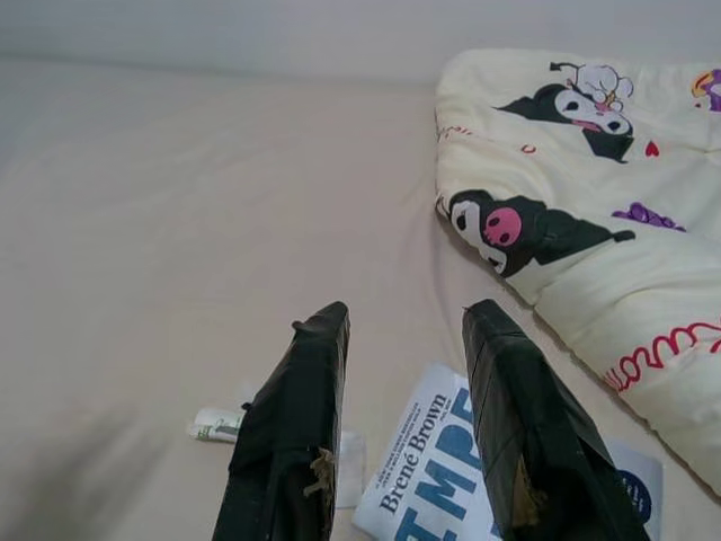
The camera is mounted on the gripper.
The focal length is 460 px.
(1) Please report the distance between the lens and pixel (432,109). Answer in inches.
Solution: Roughly 32.4 inches
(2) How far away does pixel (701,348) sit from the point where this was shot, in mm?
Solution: Roughly 349 millimeters
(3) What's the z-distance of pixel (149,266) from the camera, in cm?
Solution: Roughly 56.6 centimeters
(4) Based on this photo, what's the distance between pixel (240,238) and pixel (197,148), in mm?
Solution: Roughly 269 millimeters
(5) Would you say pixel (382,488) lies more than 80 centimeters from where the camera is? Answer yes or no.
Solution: No
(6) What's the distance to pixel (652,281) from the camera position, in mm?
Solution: Roughly 389 millimeters
